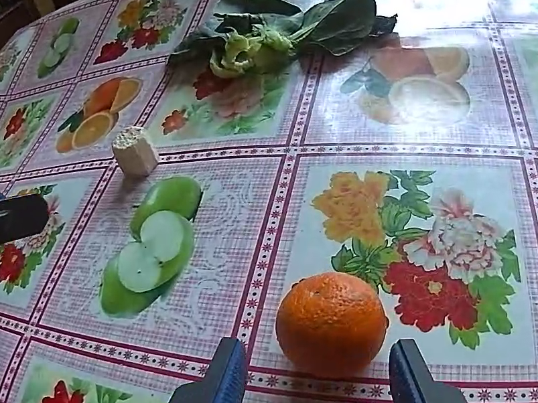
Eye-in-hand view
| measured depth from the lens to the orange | 12.5 centimeters |
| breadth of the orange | 3.6 centimeters |
